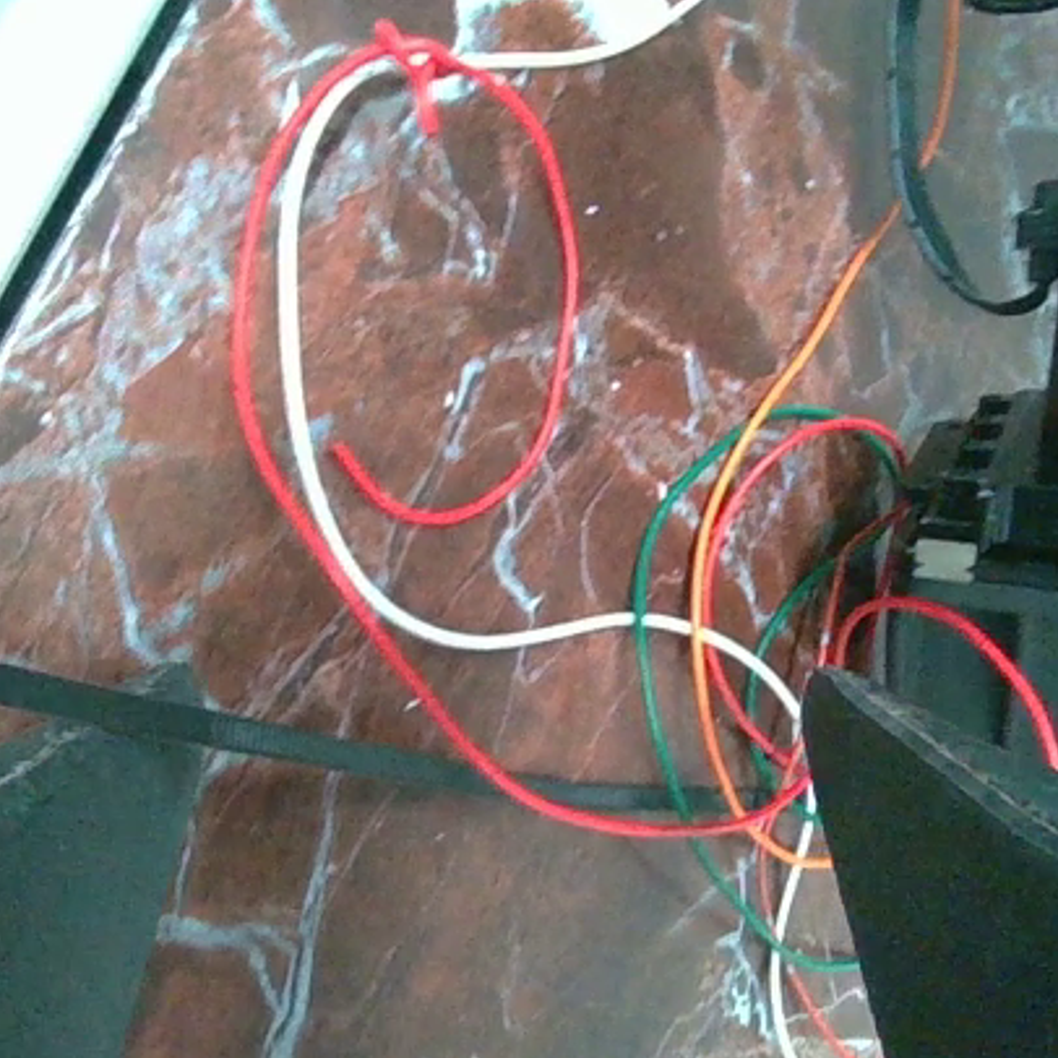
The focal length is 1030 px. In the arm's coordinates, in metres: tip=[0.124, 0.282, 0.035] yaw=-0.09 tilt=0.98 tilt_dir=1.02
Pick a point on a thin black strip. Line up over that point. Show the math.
Thin black strip: pixel (178, 1)
Where the gripper would land: (388, 666)
Gap right in the picture ≈ -0.033 m
Gap up in the picture ≈ 0.100 m
Picture right, in the arm's axes = (cos(yaw), sin(yaw)) = (cos(-0.09), sin(-0.09)) = (0.996, -0.090)
Picture up, in the arm's axes = (-sin(yaw), cos(yaw)) = (0.090, 0.996)
Move = gap right * picture right + gap up * picture up = -0.033 * (0.996, -0.090) + 0.100 * (0.090, 0.996) = (-0.024, 0.103) m
Target = tip + move = (0.124, 0.282) + (-0.024, 0.103) = (0.100, 0.385) m
Length of the move = sqrt((-0.024)^2 + 0.103^2) = 0.106 m
Already lined up (within 0.02 m)? 0.106 >= 0.02, so no
